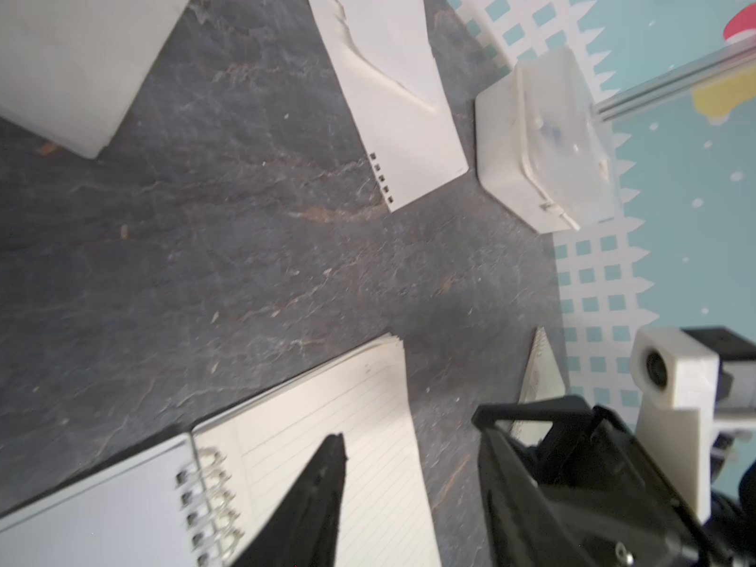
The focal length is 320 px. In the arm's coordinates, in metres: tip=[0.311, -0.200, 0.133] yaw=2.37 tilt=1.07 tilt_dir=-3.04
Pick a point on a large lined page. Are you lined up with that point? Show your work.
Large lined page: pixel (350, 398)
Going straight down, the gripper lands at: (236, 417)
Offset right in the image ≈ 0.079 m
Offset up in the image ≈ 0.004 m
Image right, in the arm's axes = (cos(yaw), sin(yaw)) = (cos(2.37), sin(2.37)) = (-0.717, 0.697)
Image up, in the arm's axes = (-sin(yaw), cos(yaw)) = (-0.697, -0.717)
Move = offset right × image right + offset up × image up = 0.079 × (-0.717, 0.697) + 0.004 × (-0.697, -0.717) = (-0.059, 0.052) m
Goal = tip + move = (0.311, -0.200) + (-0.059, 0.052) = (0.252, -0.148) m
Length of the move = √((-0.059)² + 0.052²) = 0.079 m
Lined up (within 0.02 m)? 0.079 ≥ 0.02, so no
